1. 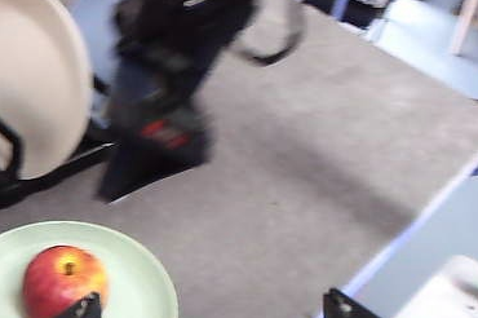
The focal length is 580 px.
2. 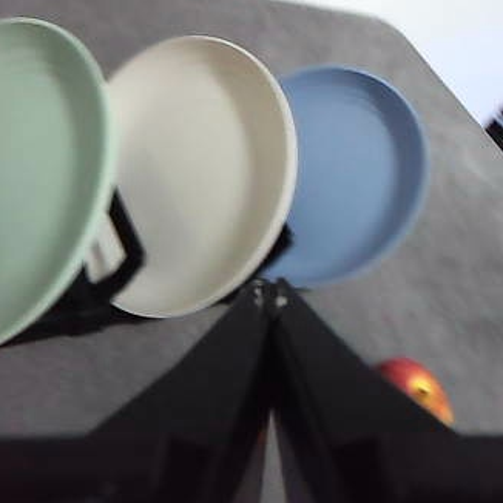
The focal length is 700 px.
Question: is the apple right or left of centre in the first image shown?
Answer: left

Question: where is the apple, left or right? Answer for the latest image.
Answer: right

